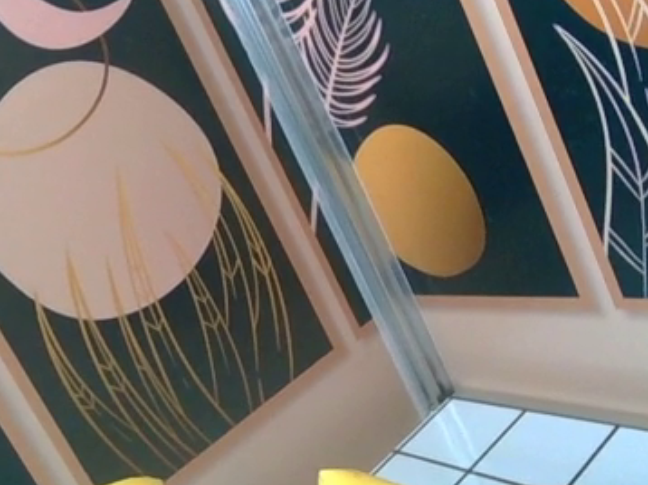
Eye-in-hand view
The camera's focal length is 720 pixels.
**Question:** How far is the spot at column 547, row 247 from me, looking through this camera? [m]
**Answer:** 0.692 metres

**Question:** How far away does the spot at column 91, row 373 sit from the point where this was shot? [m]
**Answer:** 0.666 metres

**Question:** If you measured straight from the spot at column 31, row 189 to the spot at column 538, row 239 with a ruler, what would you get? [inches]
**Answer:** 18.7 inches

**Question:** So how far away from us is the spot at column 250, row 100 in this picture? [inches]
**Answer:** 31.1 inches

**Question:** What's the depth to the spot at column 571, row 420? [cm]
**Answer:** 72.0 centimetres

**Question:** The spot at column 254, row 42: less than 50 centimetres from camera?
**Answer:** No

